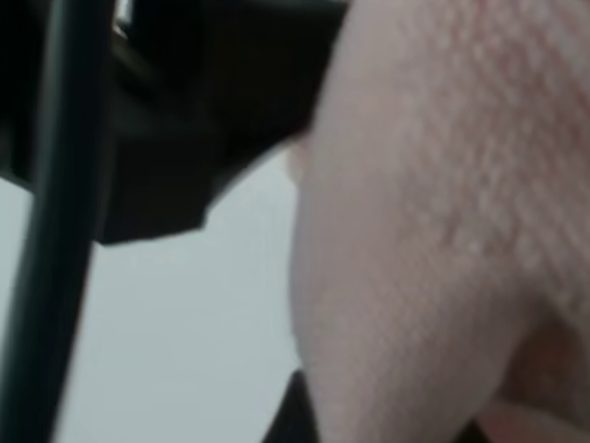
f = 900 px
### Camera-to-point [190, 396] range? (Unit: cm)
30.4 cm

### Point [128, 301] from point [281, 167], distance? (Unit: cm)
11.4 cm

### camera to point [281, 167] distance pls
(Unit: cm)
24.1 cm

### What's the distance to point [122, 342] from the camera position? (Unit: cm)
34.0 cm

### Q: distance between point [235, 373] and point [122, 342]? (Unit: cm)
7.5 cm

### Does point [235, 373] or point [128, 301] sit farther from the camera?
Point [128, 301]

